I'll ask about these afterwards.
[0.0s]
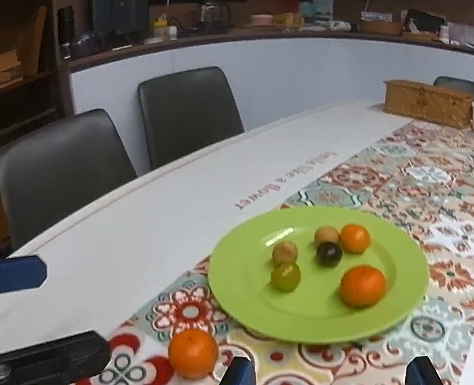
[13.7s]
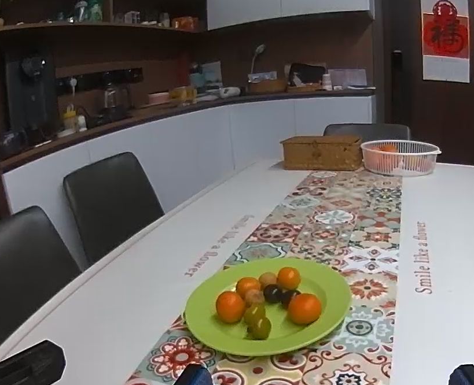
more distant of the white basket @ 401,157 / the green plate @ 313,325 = the white basket
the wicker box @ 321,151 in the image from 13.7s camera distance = 1149 mm
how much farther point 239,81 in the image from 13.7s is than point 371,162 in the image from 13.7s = 1407 mm
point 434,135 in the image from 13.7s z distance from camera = 2207 mm
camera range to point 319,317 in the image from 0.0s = 281 mm
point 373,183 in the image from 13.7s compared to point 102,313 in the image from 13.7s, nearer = point 102,313 in the image from 13.7s
